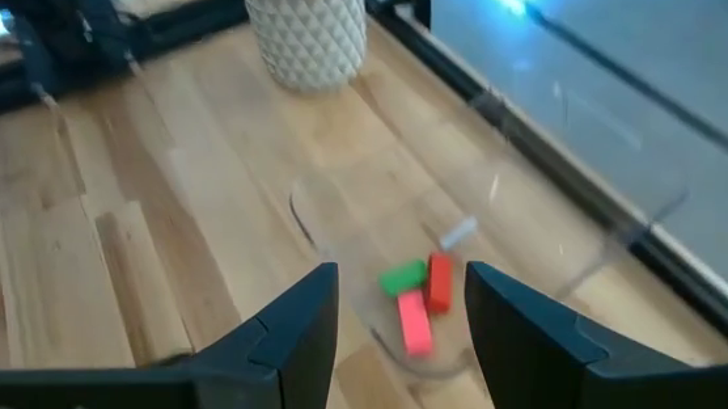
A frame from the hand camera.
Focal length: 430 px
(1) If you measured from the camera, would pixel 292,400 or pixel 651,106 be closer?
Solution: pixel 292,400
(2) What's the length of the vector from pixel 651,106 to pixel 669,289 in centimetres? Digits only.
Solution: 178.8
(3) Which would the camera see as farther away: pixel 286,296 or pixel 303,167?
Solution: pixel 303,167
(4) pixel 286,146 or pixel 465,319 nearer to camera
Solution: pixel 465,319
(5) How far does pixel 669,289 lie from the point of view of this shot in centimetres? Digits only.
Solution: 36.2
